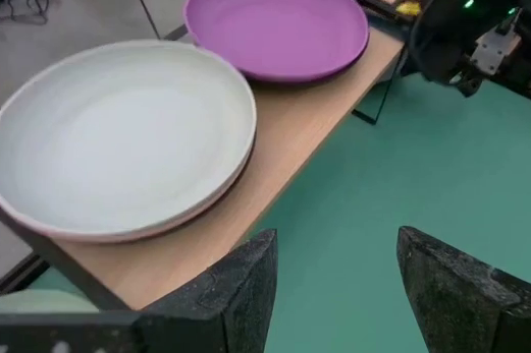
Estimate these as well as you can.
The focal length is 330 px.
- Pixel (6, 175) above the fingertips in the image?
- yes
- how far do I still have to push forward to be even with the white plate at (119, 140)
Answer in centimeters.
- 17.5 cm
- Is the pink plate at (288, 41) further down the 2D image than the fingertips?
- no
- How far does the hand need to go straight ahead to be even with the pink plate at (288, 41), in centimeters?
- 29.0 cm
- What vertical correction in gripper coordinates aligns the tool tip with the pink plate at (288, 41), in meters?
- up: 0.082 m
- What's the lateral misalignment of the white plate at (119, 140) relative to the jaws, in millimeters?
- left: 174 mm
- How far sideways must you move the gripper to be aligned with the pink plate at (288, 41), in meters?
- left: 0.038 m
